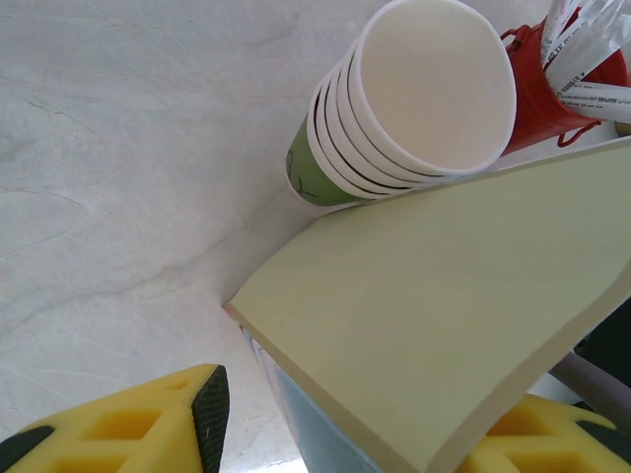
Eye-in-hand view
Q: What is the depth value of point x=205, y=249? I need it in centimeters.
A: 30.4 cm.
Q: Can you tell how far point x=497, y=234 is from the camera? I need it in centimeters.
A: 10.0 cm.
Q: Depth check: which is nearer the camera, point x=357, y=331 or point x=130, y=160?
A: Point x=357, y=331.
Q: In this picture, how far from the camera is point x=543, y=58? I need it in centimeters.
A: 27.8 cm.
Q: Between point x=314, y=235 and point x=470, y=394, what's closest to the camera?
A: Point x=470, y=394.
